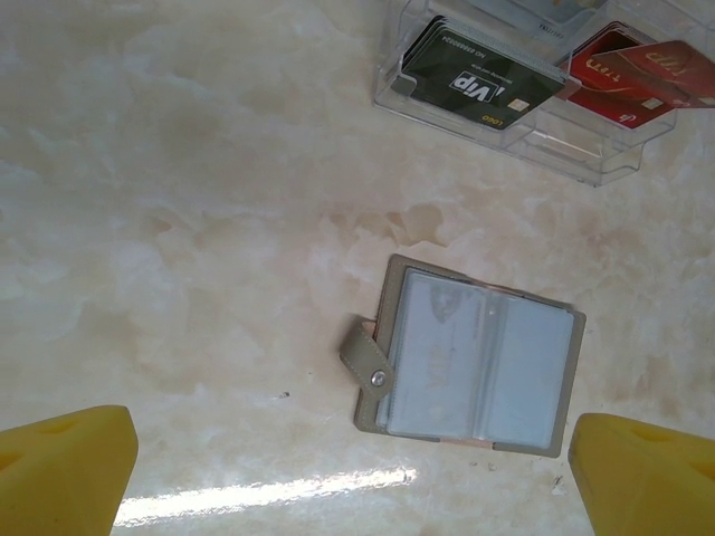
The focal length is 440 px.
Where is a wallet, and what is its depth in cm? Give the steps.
Location: (465, 362)
Endpoints: (442, 441), (473, 279)
Size in the image = sqrt((473 - 442)**2 + (441 - 279)**2) = 165 px
Real size ~ 10.2 cm
Distance = focal length * real size / size in the image = 440 * 10.2 / 165 = 27.2 cm
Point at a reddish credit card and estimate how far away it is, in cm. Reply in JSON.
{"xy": [668, 69], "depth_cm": 25.6}
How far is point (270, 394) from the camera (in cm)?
23.5
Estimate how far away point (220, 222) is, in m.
0.228
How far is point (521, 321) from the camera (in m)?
0.291
